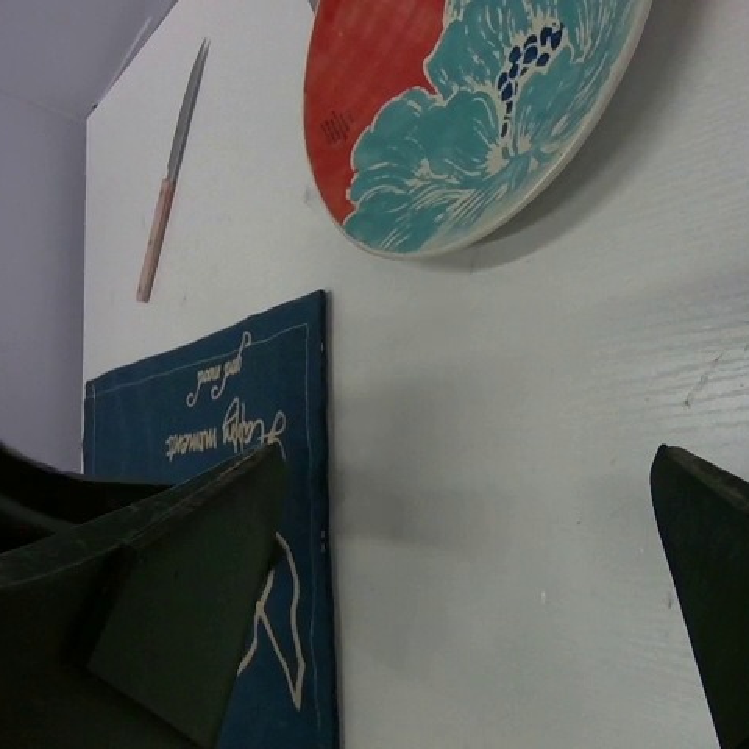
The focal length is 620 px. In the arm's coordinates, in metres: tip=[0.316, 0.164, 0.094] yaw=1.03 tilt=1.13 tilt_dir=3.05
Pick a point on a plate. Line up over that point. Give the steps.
Plate: pixel (447, 108)
Spot straight below the gripper: (651, 447)
Gap right in the picture ~ -0.090 m
Gap up in the picture ~ 0.155 m
Picture right, in the arm's axes = (cos(yaw), sin(yaw)) = (cos(1.03), sin(1.03)) = (0.515, 0.857)
Picture up, in the arm's axes = (-sin(yaw), cos(yaw)) = (-0.857, 0.515)
Move = gap right * picture right + gap up * picture up = -0.090 * (0.515, 0.857) + 0.155 * (-0.857, 0.515) = (-0.179, 0.003) m
Goal = tip + move = (0.316, 0.164) + (-0.179, 0.003) = (0.137, 0.167) m
Length of the move = sqrt((-0.179)**2 + 0.003**2) = 0.179 m
Lined up before the move (within 0.02 m)? 0.179 >= 0.02, so no
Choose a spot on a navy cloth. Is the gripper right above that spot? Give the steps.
Navy cloth: pixel (177, 412)
Spot straight below the gripper: (651, 447)
Gap right in the picture ~ -0.410 m
Gap up in the picture ~ 0.022 m
Picture right, in the arm's axes = (cos(yaw), sin(yaw)) = (cos(1.03), sin(1.03)) = (0.515, 0.857)
Picture up, in the arm's axes = (-sin(yaw), cos(yaw)) = (-0.857, 0.515)
Move = gap right * picture right + gap up * picture up = -0.410 * (0.515, 0.857) + 0.022 * (-0.857, 0.515) = (-0.230, -0.340) m
Goal = tip + move = (0.316, 0.164) + (-0.230, -0.340) = (0.086, -0.176) m
Length of the move = sqrt((-0.230)**2 + (-0.340)**2) = 0.410 m
Lined up (within 0.02 m)? 0.410 >= 0.02, so no
